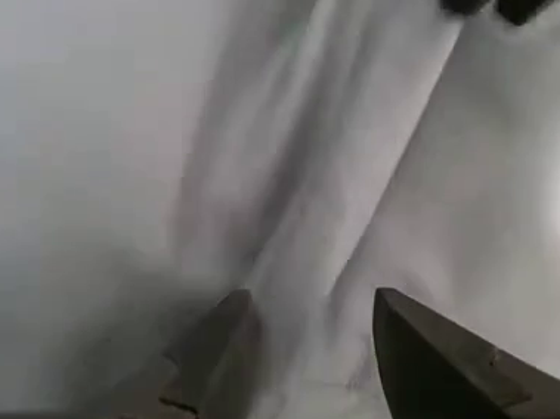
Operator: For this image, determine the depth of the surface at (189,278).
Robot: I'd estimate 4.9 inches.
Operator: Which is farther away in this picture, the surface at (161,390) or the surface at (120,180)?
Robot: The surface at (120,180) is further away.
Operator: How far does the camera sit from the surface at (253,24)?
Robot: The depth is 5.0 inches.
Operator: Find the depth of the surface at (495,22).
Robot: Somewhere near 6.5 inches.
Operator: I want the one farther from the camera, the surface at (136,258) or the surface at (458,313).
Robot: I think the surface at (458,313).
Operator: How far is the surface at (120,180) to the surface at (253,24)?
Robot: The distance is about 2.1 inches.
